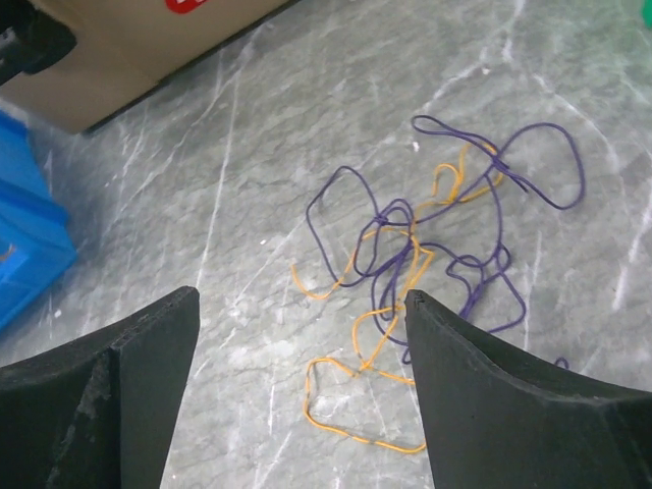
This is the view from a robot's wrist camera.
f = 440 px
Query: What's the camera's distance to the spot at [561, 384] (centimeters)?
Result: 7.1 cm
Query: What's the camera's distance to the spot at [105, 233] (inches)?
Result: 15.2 in
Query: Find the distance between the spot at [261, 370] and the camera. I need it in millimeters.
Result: 302 mm
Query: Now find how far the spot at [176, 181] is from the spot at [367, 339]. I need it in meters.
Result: 0.213 m
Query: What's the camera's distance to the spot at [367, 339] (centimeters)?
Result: 28.4 cm
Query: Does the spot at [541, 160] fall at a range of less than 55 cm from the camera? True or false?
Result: true
